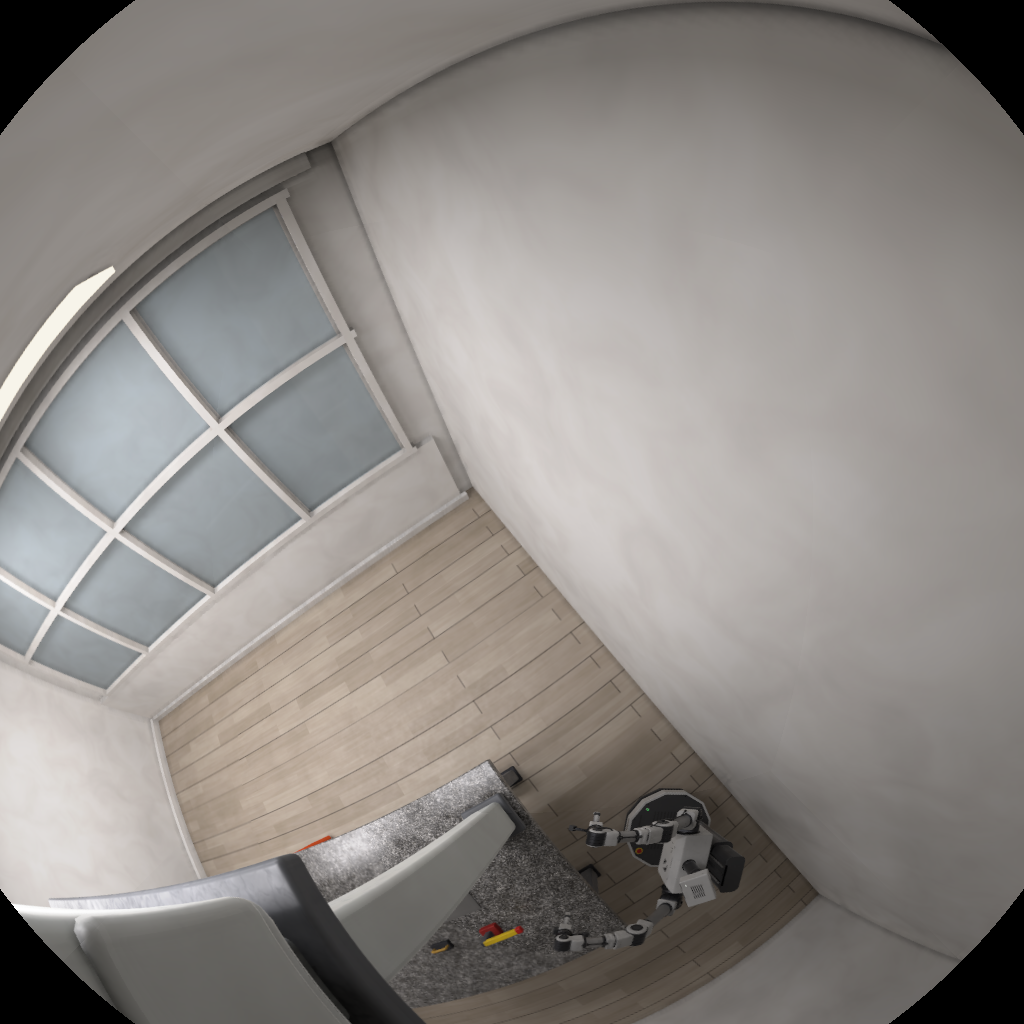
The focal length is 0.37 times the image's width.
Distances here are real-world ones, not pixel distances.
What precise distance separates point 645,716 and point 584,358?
2477 millimetres

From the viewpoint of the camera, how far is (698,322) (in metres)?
0.498

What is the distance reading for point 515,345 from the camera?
3.604 ft

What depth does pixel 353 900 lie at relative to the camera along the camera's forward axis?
0.418 metres

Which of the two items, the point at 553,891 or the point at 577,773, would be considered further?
the point at 577,773

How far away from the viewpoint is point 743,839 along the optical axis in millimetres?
1654

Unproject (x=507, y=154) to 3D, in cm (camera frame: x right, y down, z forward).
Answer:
(-0.9, -72.1, 53.5)

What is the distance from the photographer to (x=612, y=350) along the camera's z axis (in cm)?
73.4

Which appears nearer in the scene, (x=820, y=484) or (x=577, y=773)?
(x=820, y=484)

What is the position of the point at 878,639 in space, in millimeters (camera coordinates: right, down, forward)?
(665, 231, 440)

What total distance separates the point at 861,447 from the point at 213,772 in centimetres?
489.6

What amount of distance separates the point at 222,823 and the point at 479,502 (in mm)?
4336

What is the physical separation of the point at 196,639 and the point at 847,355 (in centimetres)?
425.4

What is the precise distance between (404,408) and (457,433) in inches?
16.96

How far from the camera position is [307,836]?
2.081 metres

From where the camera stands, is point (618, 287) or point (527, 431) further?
point (527, 431)

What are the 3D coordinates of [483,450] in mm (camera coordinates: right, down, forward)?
(-176, -380, 2343)

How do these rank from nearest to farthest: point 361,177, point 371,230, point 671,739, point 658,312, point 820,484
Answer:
point 820,484
point 658,312
point 361,177
point 371,230
point 671,739

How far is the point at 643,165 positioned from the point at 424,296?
1.365 meters

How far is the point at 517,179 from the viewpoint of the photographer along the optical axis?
575mm

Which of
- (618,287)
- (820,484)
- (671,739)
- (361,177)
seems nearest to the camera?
(820,484)

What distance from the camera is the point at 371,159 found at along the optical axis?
961 mm

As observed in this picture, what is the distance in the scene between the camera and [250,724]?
267.5 cm
